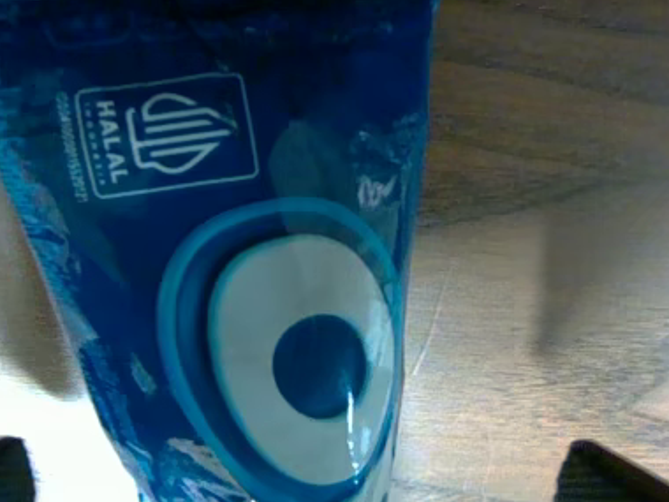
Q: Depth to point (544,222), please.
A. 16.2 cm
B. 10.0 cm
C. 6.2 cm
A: B.
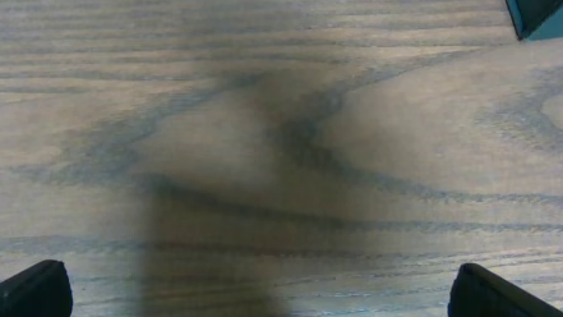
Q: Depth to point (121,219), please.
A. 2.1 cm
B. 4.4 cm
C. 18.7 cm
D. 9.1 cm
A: C.
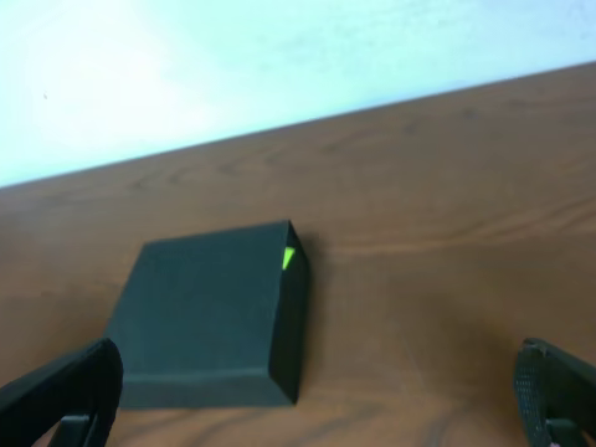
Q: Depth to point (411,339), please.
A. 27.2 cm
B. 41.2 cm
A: B.
